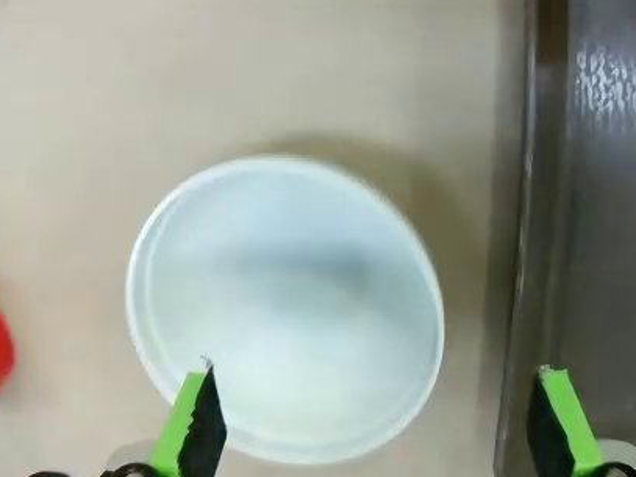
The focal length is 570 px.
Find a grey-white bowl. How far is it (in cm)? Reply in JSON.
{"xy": [285, 310], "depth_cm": 23.8}
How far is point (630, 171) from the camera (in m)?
0.197
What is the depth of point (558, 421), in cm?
10.8
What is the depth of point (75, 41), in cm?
21.5
